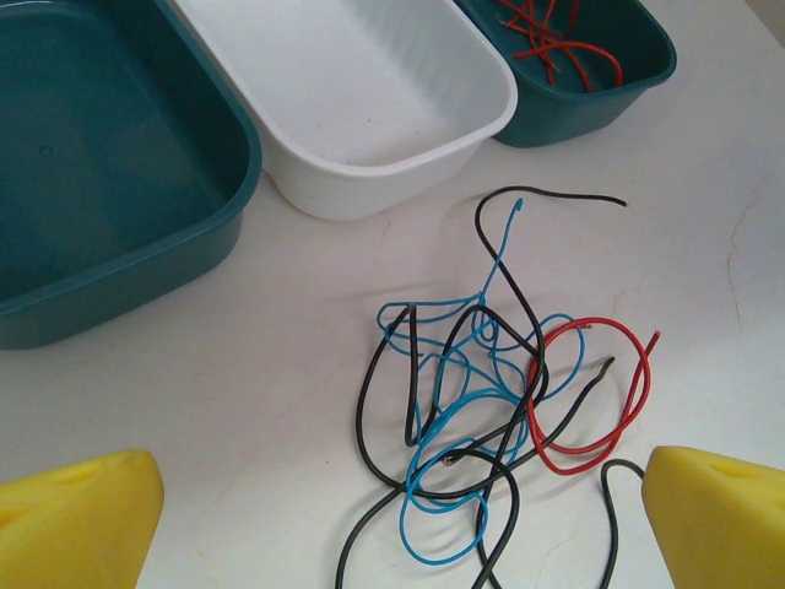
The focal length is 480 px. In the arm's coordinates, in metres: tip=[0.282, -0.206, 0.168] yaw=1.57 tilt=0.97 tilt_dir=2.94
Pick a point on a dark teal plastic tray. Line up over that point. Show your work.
Dark teal plastic tray: at (131, 152)
Where the gripper would land: (310, 519)
Gap right in the image ~ -0.119 m
Gap up in the image ~ 0.189 m
Image right, in the arm's axes = (cos(yaw), sin(yaw)) = (cos(1.57), sin(1.57)) = (0.001, 1.000)
Image up, in the arm's axes = (-sin(yaw), cos(yaw)) = (-1.000, 0.001)
Move = gap right * image right + gap up * image up = -0.119 * (0.001, 1.000) + 0.189 * (-1.000, 0.001) = (-0.189, -0.119) m
Goal = tip + move = (0.282, -0.206) + (-0.189, -0.119) = (0.093, -0.325) m
Length of the move = sqrt((-0.189)**2 + (-0.119)**2) = 0.223 m
Lined up before moving (within 0.02 m)? 0.223 >= 0.02, so no
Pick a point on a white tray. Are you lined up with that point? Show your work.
White tray: at (374, 95)
Where the gripper would land: (310, 519)
Gap right in the image ~ 0.023 m
Gap up in the image ~ 0.277 m
Image right, in the arm's axes = (cos(yaw), sin(yaw)) = (cos(1.57), sin(1.57)) = (0.001, 1.000)
Image up, in the arm's axes = (-sin(yaw), cos(yaw)) = (-1.000, 0.001)
Move = gap right * image right + gap up * image up = 0.023 * (0.001, 1.000) + 0.277 * (-1.000, 0.001) = (-0.277, 0.023) m
Goal = tip + move = (0.282, -0.206) + (-0.277, 0.023) = (0.005, -0.183) m
Length of the move = sqrt((-0.277)**2 + 0.023**2) = 0.278 m
Lined up (within 0.02 m)? 0.278 >= 0.02, so no
